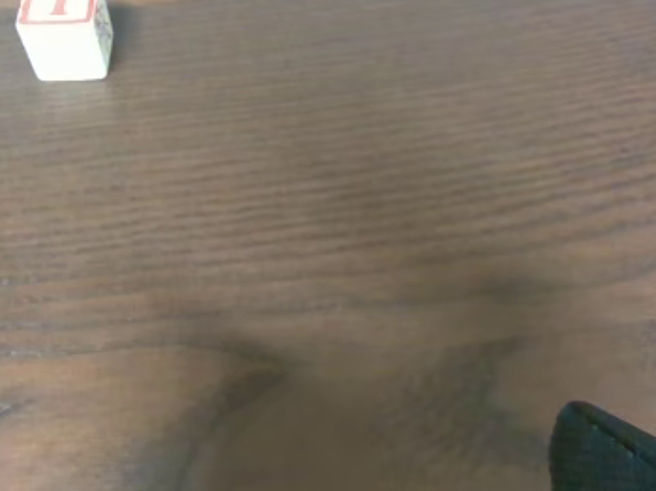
Q1. Gripper needs to go left or right to reach the white block at (66, 32)? Answer in a sentence.
A1. To grasp the white block at (66, 32), the jaws have to slide left.

Q2. What is the remaining forward travel for the fingers to reach the white block at (66, 32)? Answer in a sentence.
A2. The along-axis distance from the fingertips to the white block at (66, 32) works out to 175 mm.

Q3. Which vertical way does the arm shift, in its camera's picture, to aim straight at the white block at (66, 32)? Answer in a sentence.
A3. To point straight at the white block at (66, 32), the robot's hand shifts in its camera picture up.

